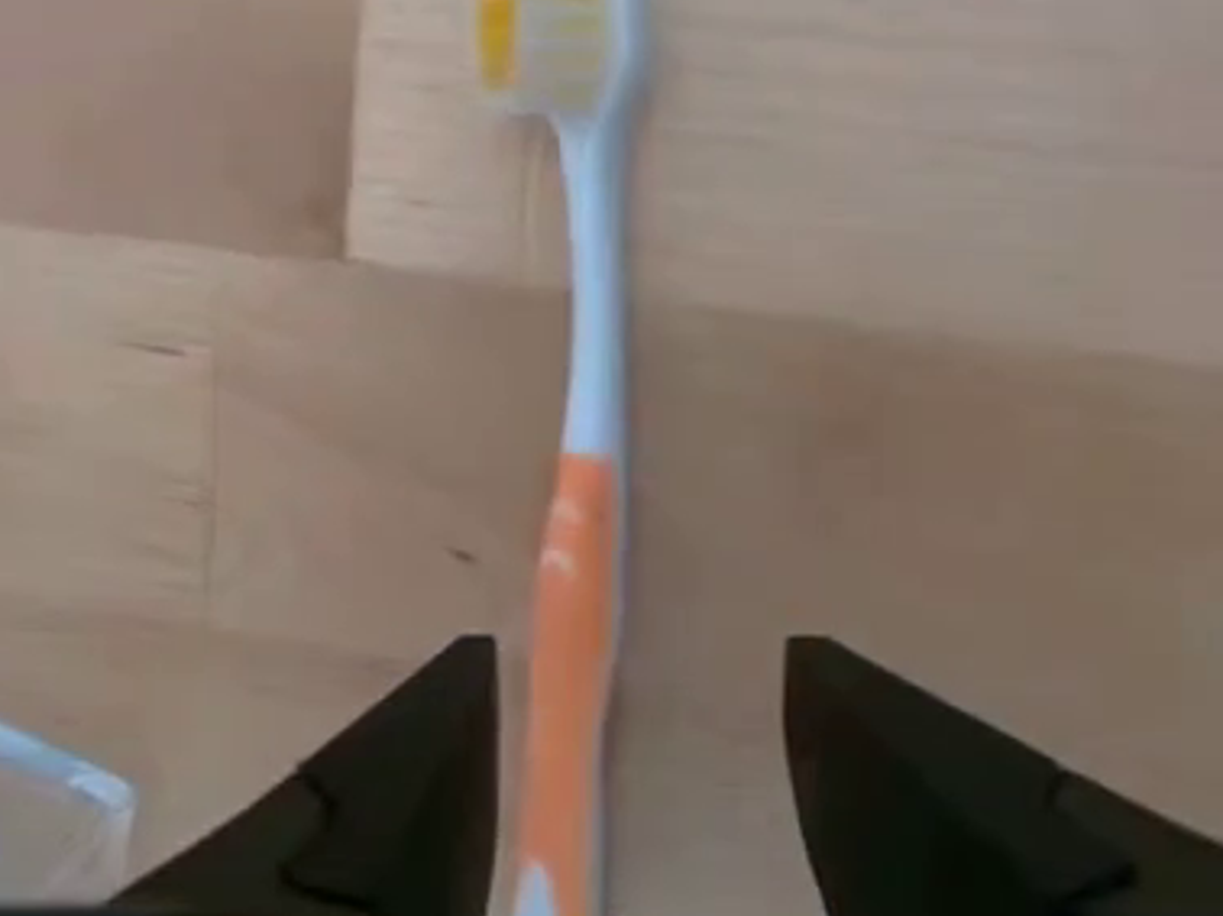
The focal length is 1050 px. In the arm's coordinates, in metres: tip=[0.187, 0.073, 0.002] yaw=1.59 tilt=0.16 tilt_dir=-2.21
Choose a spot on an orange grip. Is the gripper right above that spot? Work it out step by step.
Orange grip: at (577, 561)
Where the gripper would land: (661, 627)
Error right in the image ~ -0.010 m
Error up in the image ~ 0.008 m
Image right, in the arm's axes = (cos(yaw), sin(yaw)) = (cos(1.59), sin(1.59)) = (-0.019, 1.000)
Image up, in the arm's axes = (-sin(yaw), cos(yaw)) = (-1.000, -0.019)
Move = error right * image right + error up * image up = -0.010 * (-0.019, 1.000) + 0.008 * (-1.000, -0.019) = (-0.008, -0.010) m
New position = tip + move = (0.187, 0.073) + (-0.008, -0.010) = (0.179, 0.063) m
Distance to move = sqrt((-0.008)**2 + (-0.010)**2) = 0.013 m
Lined up (within 0.02 m)? 0.013 < 0.02, so yes
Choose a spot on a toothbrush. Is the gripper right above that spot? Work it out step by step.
Toothbrush: at (535, 63)
Where the gripper would land: (661, 627)
Error right in the image ~ -0.015 m
Error up in the image ~ 0.061 m
Image right, in the arm's axes = (cos(yaw), sin(yaw)) = (cos(1.59), sin(1.59)) = (-0.019, 1.000)
Image up, in the arm's axes = (-sin(yaw), cos(yaw)) = (-1.000, -0.019)
Move = error right * image right + error up * image up = -0.015 * (-0.019, 1.000) + 0.061 * (-1.000, -0.019) = (-0.061, -0.016) m
New position = tip + move = (0.187, 0.073) + (-0.061, -0.016) = (0.126, 0.057) m
Distance to move = sqrt((-0.061)**2 + (-0.016)**2) = 0.063 m
Lined up (within 0.02 m)? 0.063 >= 0.02, so no
